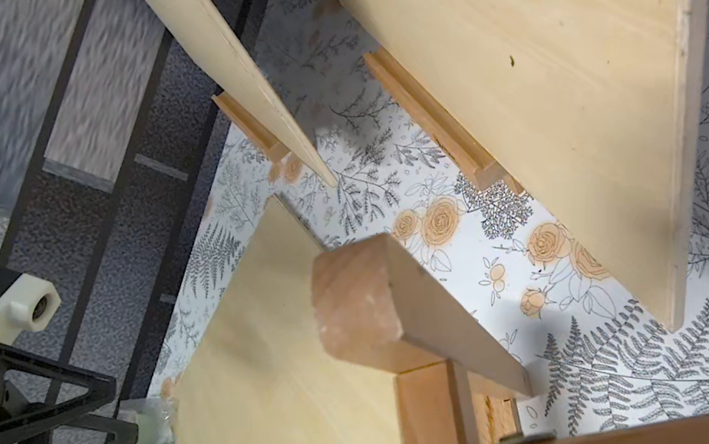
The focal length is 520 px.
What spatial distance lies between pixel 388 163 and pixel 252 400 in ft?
0.882

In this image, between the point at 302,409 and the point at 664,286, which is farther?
the point at 302,409

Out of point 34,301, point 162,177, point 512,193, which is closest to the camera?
point 512,193

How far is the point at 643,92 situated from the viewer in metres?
0.147

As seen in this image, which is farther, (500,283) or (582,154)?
(500,283)

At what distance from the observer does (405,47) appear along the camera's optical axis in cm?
39.5

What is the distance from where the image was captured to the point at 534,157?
262 mm

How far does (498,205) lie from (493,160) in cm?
5.9

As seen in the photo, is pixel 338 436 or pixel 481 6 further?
pixel 338 436

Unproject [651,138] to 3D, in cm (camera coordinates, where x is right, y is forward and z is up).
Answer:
(9.6, 15.5, 2.5)

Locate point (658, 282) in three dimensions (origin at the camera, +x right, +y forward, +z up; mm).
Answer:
(132, 202, -24)

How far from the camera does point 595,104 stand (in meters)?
0.177

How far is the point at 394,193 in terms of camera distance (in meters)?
0.477

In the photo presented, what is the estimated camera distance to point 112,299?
79.0 centimetres

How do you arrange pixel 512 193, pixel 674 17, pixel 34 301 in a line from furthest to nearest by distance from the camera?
pixel 34 301, pixel 512 193, pixel 674 17

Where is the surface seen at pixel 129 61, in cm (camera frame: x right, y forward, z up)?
(-28.9, 78.6, 19.4)

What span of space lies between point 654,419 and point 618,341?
0.152 ft

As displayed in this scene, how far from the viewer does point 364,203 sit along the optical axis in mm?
506

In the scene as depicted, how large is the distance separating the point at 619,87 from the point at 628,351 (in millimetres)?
174

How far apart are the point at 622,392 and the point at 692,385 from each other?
0.126 ft

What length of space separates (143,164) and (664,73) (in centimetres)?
76.5

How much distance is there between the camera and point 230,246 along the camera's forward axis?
689 mm

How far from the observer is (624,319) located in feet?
0.914
